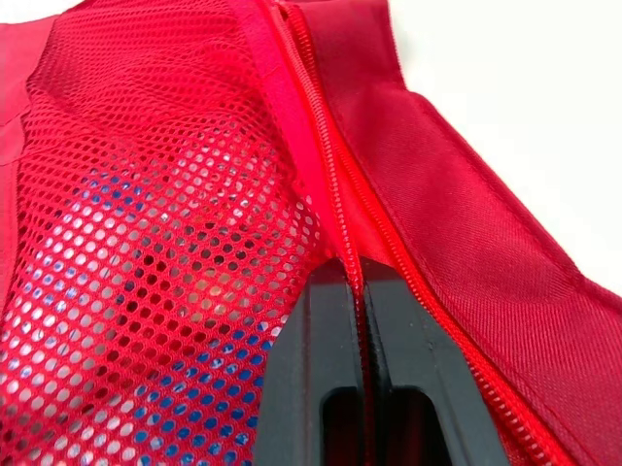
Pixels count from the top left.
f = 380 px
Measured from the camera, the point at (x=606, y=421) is 7.7 cm away.
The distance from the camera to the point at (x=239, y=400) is 8.8 cm.
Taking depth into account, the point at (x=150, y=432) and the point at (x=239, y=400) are 2.2 cm apart.
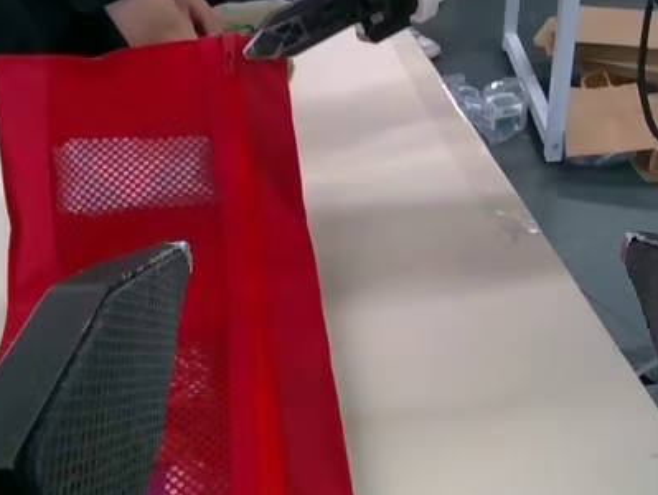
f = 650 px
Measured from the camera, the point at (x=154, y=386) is 8.8 cm away.
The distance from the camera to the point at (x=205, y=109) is 36.5 cm.
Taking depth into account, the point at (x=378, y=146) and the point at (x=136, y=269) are 41.5 cm apart.
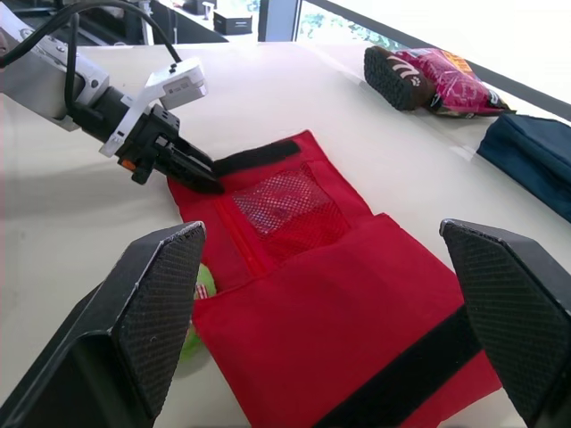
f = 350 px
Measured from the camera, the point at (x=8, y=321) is 23.7 cm away.
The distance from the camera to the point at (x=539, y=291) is 6.3 cm.
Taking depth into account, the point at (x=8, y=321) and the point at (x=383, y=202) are 34.4 cm apart.
